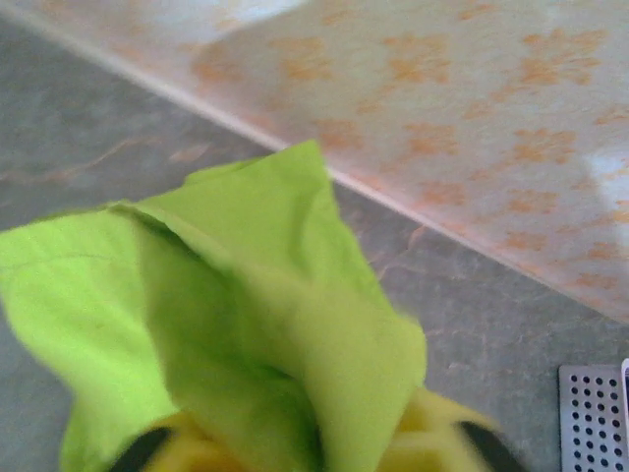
| the point at (580, 401) observed depth | 19.0 inches |
| depth reading for the point at (517, 162) | 14.4 inches |
| the point at (19, 22) → the point at (437, 340) length | 20.2 inches |
| the point at (437, 340) vs the point at (519, 34) nearer | the point at (519, 34) |
| viewer distance to the point at (287, 128) | 16.1 inches |
| the point at (19, 22) depth estimate | 13.0 inches |
| lens-to-point at (491, 193) distance | 16.5 inches |
